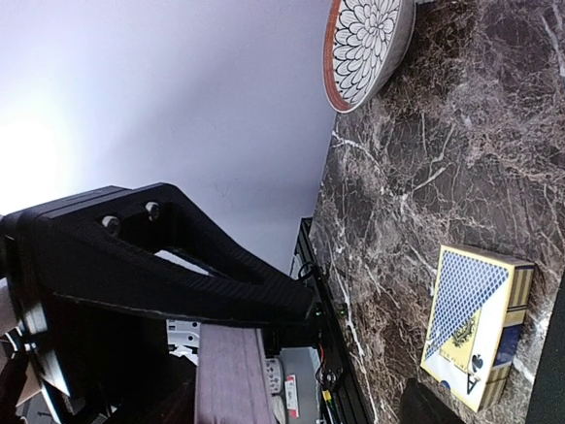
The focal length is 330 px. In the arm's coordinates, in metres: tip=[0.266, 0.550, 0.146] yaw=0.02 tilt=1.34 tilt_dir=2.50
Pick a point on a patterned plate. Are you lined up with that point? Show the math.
Patterned plate: at (370, 31)
Going straight down, the gripper lands at: (552, 347)
Offset right in the image ≈ -0.144 m
Offset up in the image ≈ 0.324 m
Image right, in the arm's axes = (cos(yaw), sin(yaw)) = (cos(0.02), sin(0.02)) = (1.000, 0.020)
Image up, in the arm's axes = (-sin(yaw), cos(yaw)) = (-0.020, 1.000)
Move = offset right * image right + offset up * image up = -0.144 * (1.000, 0.020) + 0.324 * (-0.020, 1.000) = (-0.150, 0.321) m
Goal = tip + move = (0.266, 0.550) + (-0.150, 0.321) = (0.116, 0.871) m
Length of the move = sqrt((-0.150)^2 + 0.321^2) = 0.354 m
Lined up (within 0.02 m)? 0.354 >= 0.02, so no
